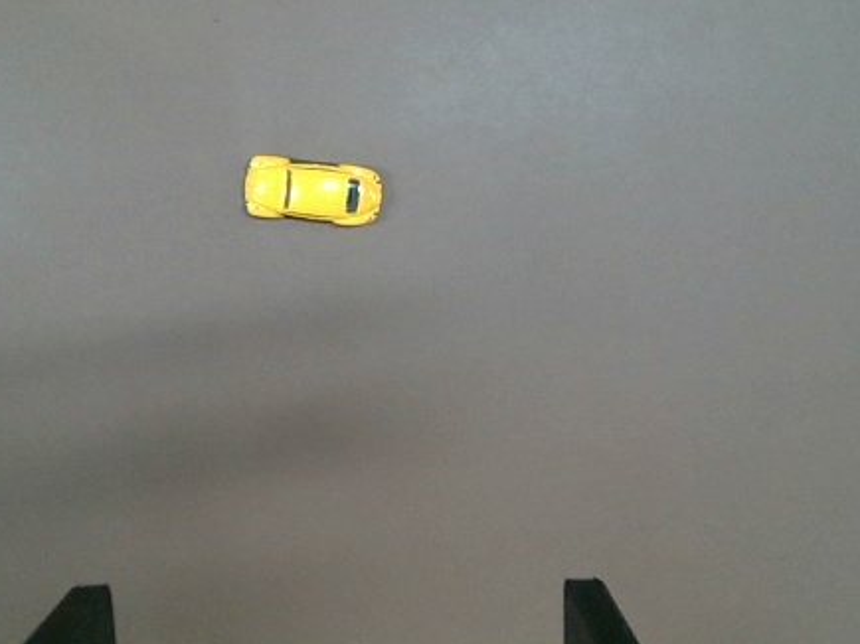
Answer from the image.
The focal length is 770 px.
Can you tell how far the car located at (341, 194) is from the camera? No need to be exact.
58 centimeters
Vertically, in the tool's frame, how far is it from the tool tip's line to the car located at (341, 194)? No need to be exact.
up 10 centimeters
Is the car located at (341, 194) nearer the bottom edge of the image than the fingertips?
no
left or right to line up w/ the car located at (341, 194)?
left
